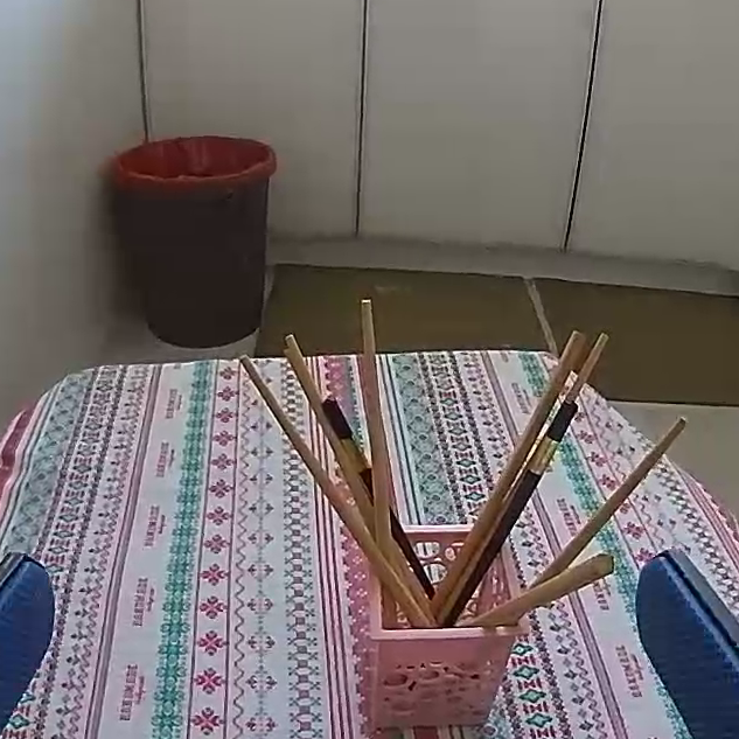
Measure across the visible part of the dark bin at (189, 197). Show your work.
Physical size: about 23.8 cm
Edges: (120, 242), (265, 242)
Apparent size = 265 - 120 = 145 px
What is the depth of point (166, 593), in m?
0.457
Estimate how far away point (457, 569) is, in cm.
38.1
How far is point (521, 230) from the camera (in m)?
1.342
